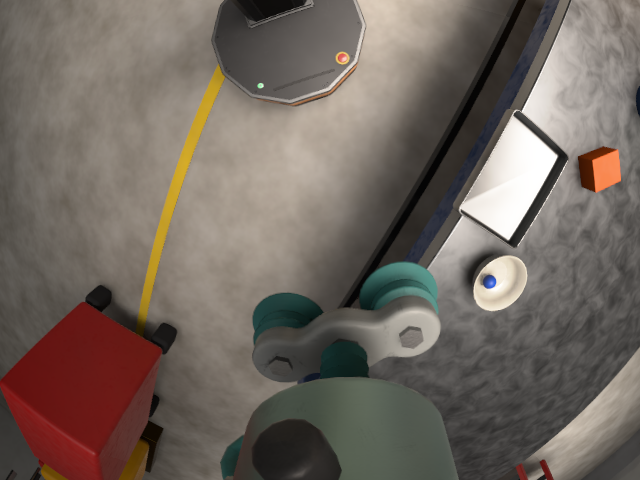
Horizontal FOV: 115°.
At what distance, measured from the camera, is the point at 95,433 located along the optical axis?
944 millimetres

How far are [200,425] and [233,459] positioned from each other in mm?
2712

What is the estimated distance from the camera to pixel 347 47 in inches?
38.14

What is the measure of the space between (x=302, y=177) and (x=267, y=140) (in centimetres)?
23.0

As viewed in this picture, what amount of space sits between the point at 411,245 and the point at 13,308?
3.345 metres

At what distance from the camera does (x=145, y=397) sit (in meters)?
1.513

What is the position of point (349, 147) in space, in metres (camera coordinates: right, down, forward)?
(0.129, -0.405, 1.347)

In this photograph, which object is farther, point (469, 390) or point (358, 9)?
point (358, 9)

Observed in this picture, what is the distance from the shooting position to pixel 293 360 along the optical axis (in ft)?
0.359

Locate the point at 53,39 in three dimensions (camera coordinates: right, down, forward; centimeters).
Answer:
(-156.8, -117.9, 112.8)

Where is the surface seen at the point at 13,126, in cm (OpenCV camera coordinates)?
(-205.0, -75.9, 131.9)

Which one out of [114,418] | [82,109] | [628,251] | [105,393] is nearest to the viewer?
[628,251]

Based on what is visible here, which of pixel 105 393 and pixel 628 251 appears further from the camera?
pixel 105 393

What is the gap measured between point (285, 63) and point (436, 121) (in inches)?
27.71

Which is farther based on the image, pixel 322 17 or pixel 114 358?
pixel 114 358

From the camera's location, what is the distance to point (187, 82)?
4.126ft

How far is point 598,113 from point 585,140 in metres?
0.075

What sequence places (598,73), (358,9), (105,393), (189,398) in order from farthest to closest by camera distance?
(189,398) → (105,393) → (358,9) → (598,73)

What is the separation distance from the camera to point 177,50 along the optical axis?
1198 mm

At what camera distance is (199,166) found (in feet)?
4.610

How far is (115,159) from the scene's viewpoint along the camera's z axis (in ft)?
4.596

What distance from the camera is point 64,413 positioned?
0.921 m

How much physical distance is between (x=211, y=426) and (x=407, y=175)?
2.323m
